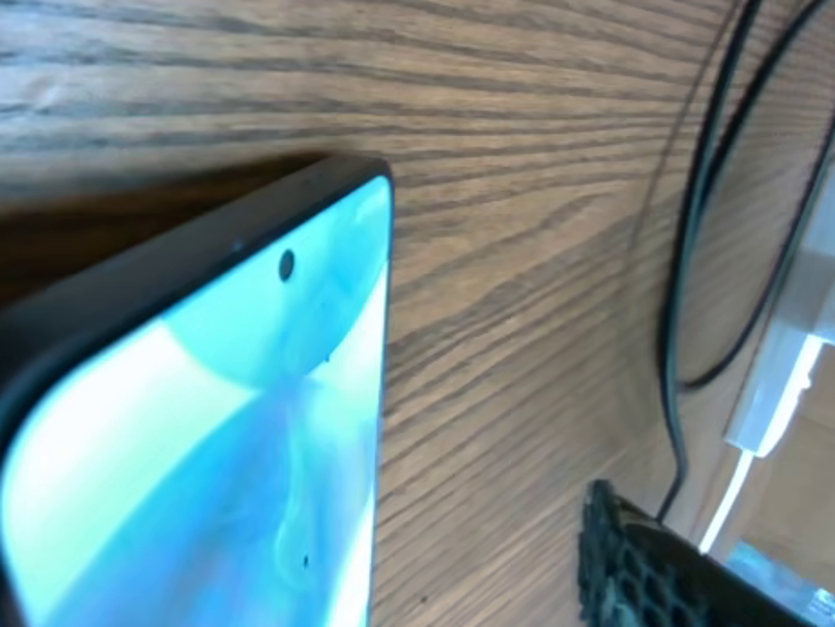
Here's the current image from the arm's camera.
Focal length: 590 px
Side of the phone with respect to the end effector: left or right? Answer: To center on the phone, the arm must translate left.
